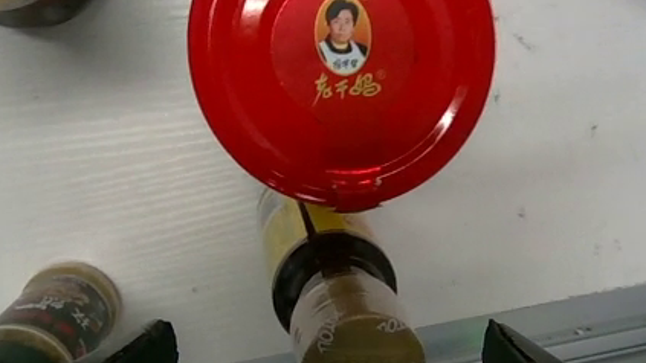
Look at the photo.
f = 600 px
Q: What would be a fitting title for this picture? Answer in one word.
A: Containers
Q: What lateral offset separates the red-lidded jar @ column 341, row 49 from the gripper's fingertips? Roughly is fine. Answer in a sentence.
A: To line the gripper up with the red-lidded jar @ column 341, row 49, it needs to move 3 mm right.
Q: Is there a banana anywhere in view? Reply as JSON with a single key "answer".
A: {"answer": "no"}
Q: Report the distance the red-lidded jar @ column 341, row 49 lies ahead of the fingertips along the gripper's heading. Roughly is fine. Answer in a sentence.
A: The forward offset of the red-lidded jar @ column 341, row 49 from the gripper's fingertips along the gripper's pointing direction is 31 mm.
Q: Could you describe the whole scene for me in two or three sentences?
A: A large, shiny red lid with a small portrait and gold Chinese characters dominates the top of the view. Below it is a container with a brownish cap and a yellow label, and another brown-topped container sits at the lower left. They are set against a pale, slightly scuffed surface with a grey strip along its edge, and two dark gripper tips show at the bottom.
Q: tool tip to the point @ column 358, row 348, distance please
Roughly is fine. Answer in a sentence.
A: From the end effector fingertips to the point @ column 358, row 348 it is 23 mm.
